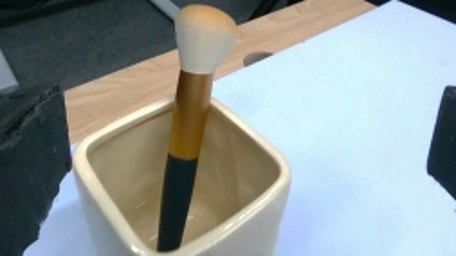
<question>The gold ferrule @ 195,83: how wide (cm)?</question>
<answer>1.7 centimetres</answer>
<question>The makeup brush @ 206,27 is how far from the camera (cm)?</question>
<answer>19.2 centimetres</answer>
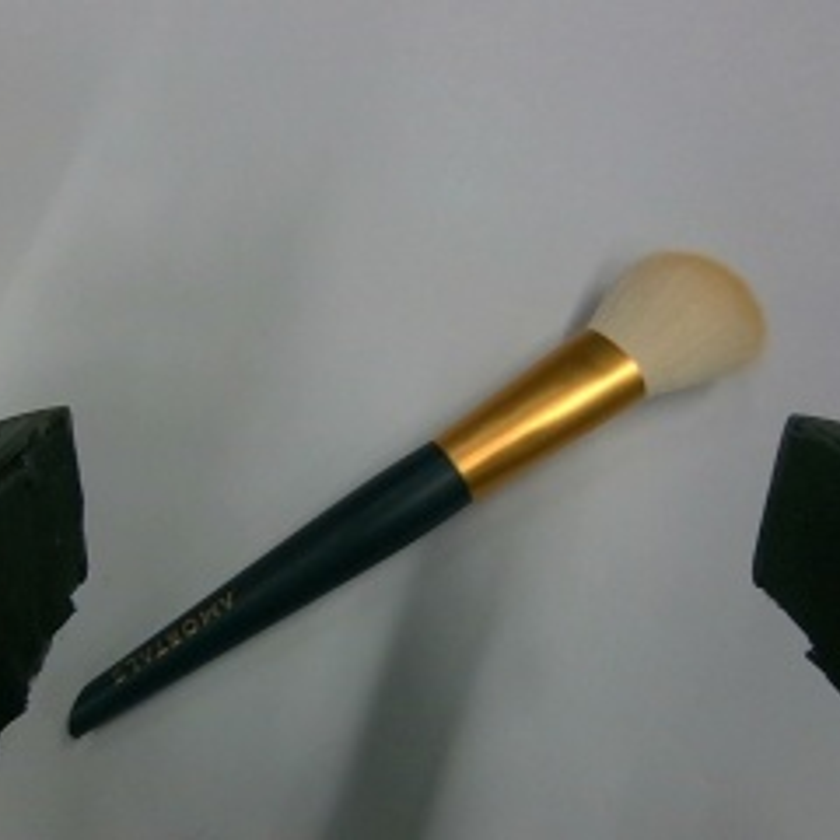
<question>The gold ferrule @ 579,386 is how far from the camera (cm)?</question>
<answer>16.7 centimetres</answer>
